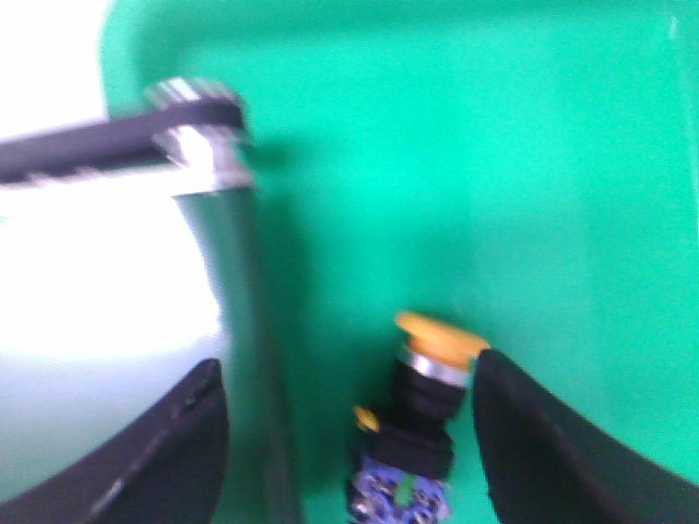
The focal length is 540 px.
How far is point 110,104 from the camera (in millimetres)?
198

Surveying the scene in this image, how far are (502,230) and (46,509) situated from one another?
213 millimetres

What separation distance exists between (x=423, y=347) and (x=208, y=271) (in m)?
0.09

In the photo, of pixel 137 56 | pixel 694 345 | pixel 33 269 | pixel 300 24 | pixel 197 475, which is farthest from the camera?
pixel 694 345

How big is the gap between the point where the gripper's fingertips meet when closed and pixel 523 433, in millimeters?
40

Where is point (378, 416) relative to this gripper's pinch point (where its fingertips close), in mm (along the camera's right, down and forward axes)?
(10, 33, 93)

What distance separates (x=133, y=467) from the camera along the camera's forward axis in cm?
7.4

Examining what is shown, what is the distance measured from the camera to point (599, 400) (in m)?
0.24

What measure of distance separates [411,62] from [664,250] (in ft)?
0.47

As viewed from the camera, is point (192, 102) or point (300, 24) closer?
point (192, 102)

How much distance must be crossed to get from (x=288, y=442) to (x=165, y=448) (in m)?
0.09

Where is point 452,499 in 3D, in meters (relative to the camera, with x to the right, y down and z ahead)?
(0.046, 0.108, 0.235)

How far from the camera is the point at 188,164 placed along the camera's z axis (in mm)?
161

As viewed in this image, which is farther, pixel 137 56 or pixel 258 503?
pixel 137 56

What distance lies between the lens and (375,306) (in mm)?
233

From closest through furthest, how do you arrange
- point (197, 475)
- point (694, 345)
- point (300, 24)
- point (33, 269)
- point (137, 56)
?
point (197, 475) < point (33, 269) < point (137, 56) < point (300, 24) < point (694, 345)

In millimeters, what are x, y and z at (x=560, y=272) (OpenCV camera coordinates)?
(98, 10, 246)

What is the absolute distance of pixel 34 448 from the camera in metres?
0.15

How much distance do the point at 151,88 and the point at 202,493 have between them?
0.16 metres

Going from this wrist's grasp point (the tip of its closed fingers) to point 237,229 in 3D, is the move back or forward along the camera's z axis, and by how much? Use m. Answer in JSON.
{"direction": "forward", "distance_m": 0.044}

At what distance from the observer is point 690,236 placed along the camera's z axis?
250mm

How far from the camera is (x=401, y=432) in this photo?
20.2cm

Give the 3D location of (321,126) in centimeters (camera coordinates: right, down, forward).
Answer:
(-1.1, -5.3, 23.3)

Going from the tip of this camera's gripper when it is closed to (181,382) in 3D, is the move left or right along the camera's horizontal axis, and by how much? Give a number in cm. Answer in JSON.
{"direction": "left", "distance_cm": 3.3}

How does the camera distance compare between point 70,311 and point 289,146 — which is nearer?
point 70,311

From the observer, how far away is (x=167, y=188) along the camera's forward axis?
159 mm

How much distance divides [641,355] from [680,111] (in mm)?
114
